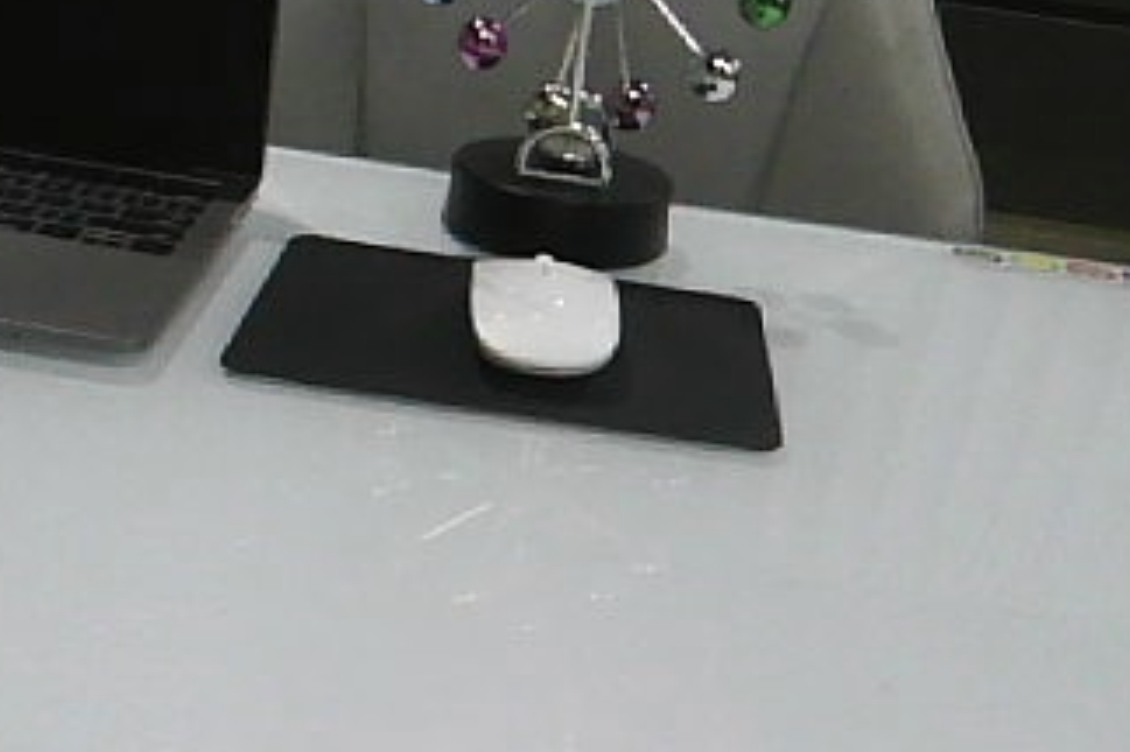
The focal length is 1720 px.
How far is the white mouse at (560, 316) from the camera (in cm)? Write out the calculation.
Actual span: about 5.7 cm
Endpoints: (470, 316), (617, 316)
Apparent span = 617 - 470 = 147 px
Depth = focal length * actual span / apparent span = 1720 * 5.7 / 147 = 66.7 cm
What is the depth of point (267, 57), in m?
0.78
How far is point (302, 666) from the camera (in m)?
0.46
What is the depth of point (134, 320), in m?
0.64
